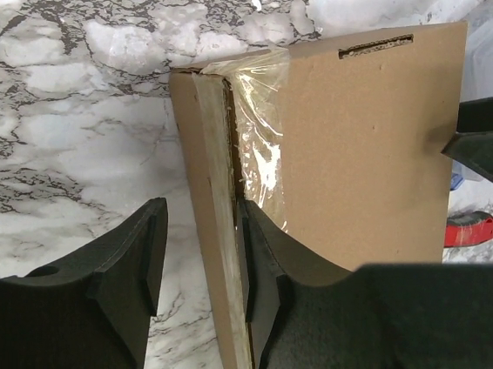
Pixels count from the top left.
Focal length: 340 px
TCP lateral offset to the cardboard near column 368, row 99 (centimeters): right by 8.5
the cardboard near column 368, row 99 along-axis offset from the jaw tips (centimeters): 5.8
